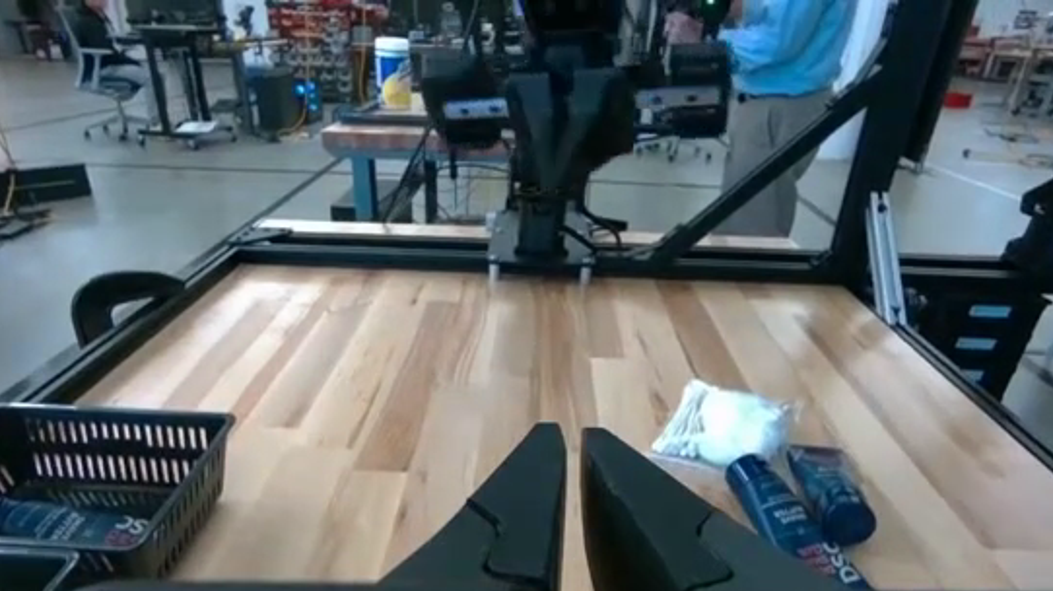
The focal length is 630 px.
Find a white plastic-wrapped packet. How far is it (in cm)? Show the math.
Position in the image: (727, 426)
Opposite edges: (672, 416), (783, 445)
Size in pixels = √((783 − 672)² + (445 − 416)²) = 115 px
Actual size ≈ 7.7 cm
Distance = focal length × actual size ÷ size in pixels = 630 × 7.7 ÷ 115 = 42.2 cm
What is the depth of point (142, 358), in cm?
55.0
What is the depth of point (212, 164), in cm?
464.3
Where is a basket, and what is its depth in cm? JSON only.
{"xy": [131, 463], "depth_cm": 38.9}
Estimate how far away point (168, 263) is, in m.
3.075
